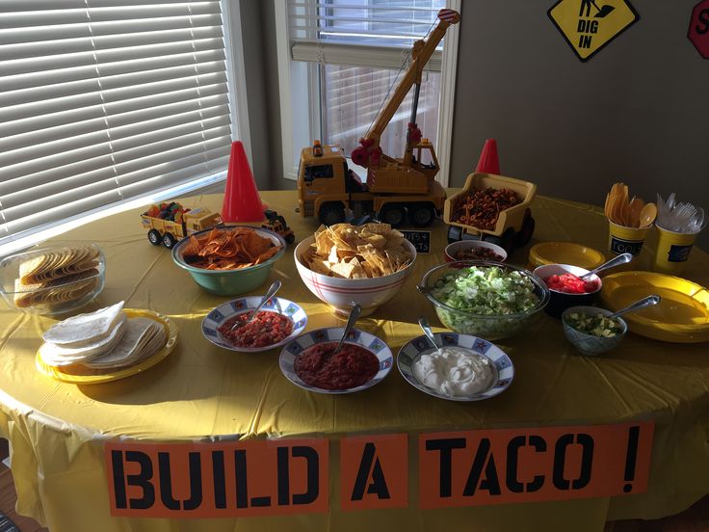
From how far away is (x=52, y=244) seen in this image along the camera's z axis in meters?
1.71

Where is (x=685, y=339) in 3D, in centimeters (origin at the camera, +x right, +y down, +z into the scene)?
(71, 16, 125)

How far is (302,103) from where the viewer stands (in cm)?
323

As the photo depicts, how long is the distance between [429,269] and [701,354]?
69 cm

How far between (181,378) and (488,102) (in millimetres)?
1954

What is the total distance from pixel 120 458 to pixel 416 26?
230 centimetres

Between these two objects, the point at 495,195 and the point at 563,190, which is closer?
the point at 495,195

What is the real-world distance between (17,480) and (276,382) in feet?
1.93

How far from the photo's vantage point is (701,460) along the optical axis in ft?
3.86

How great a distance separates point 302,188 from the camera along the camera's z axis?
1.91 m

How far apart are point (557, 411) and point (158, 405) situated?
0.75 m

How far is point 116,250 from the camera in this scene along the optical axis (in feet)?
5.77

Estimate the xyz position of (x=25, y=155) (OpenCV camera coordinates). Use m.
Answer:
(-1.33, -0.45, 2.36)

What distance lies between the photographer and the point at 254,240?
155cm

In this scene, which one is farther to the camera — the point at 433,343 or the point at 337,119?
the point at 337,119

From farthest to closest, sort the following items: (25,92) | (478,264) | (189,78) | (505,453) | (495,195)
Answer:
(189,78) → (25,92) → (495,195) → (478,264) → (505,453)

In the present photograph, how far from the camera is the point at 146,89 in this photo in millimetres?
2756

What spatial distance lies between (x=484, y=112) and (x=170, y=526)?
2.14 meters

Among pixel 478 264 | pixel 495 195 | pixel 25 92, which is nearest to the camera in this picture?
pixel 478 264

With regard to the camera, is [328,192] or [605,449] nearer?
[605,449]

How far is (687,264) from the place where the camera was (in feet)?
5.41

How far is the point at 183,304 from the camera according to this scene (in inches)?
57.3

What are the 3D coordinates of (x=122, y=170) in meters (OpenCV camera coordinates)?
(-1.10, -0.45, 2.76)
